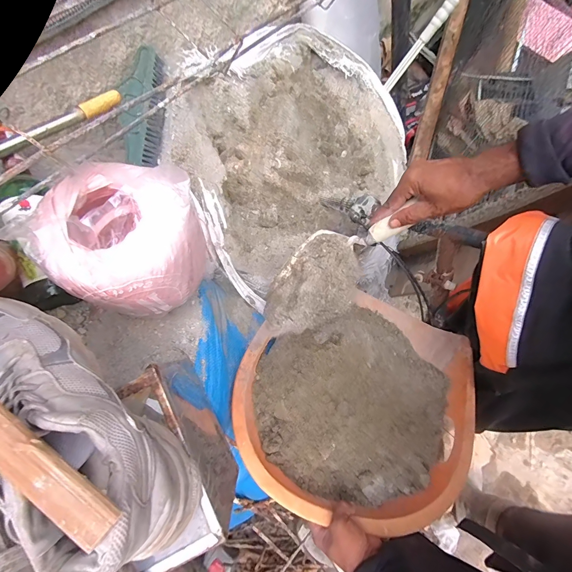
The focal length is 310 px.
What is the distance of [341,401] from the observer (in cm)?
54.2

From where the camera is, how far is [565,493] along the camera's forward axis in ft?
3.69

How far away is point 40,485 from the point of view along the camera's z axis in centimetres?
18.0

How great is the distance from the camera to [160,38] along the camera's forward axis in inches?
23.50

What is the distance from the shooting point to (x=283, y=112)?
27.69 inches

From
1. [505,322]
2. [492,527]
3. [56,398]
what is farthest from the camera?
[492,527]

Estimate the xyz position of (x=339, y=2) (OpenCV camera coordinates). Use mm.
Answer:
(125, -665, 736)

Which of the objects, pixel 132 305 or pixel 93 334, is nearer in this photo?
pixel 132 305

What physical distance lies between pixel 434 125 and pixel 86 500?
4.765 feet

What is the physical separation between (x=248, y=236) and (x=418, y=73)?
136.8 centimetres

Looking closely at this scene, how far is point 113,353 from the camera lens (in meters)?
0.46

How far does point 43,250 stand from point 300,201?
449 millimetres

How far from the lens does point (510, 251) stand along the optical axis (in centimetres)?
40.5

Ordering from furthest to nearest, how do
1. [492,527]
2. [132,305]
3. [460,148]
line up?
1. [460,148]
2. [492,527]
3. [132,305]

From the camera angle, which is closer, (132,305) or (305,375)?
(132,305)

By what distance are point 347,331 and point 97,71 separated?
626mm

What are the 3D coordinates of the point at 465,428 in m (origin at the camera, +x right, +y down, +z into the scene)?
(0.340, 0.270, 0.595)

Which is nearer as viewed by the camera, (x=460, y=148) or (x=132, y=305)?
(x=132, y=305)

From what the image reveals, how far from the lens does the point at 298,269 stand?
0.50m

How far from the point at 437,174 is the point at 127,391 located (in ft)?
1.38

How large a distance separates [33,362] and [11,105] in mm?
457

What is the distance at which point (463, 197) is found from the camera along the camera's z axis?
376 mm

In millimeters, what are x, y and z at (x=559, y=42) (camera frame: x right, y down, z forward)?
(1188, -1054, 1361)
